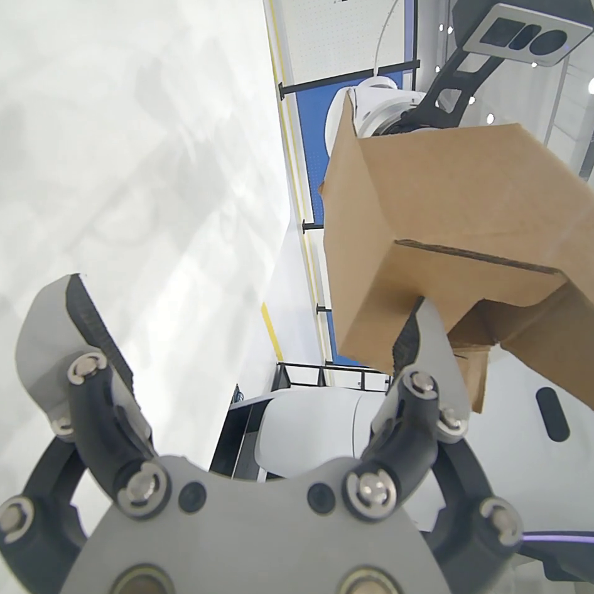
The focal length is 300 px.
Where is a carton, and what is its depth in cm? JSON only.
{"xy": [477, 221], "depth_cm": 10.8}
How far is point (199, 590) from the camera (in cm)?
4.3
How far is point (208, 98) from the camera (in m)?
0.34
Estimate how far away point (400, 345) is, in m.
0.11
